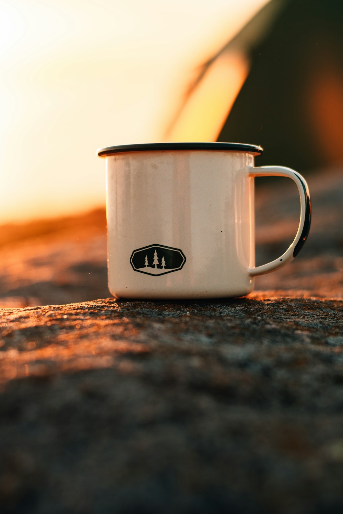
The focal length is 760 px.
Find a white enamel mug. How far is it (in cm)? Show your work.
Position in the image: (187, 219)
Edges: (108, 225), (309, 210)
Span in pixels = √((309 - 108)² + (225 - 210)²) = 202 px
Physical span ≈ 10.7 cm
Distance = focal length · physical span / span in pixels = 760 · 10.7 / 202 = 40.3 cm
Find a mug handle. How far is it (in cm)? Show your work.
Position in the image: (303, 216)
Edges: (284, 265), (288, 168)
Span in pixels = √((288 - 284)² + (265 - 168)²) = 97 px
Physical span ≈ 5.3 cm
Distance = focal length · physical span / span in pixels = 760 · 5.3 / 97 = 41.5 cm
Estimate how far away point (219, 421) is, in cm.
26.9
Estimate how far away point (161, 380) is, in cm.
28.6
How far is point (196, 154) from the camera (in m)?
0.398
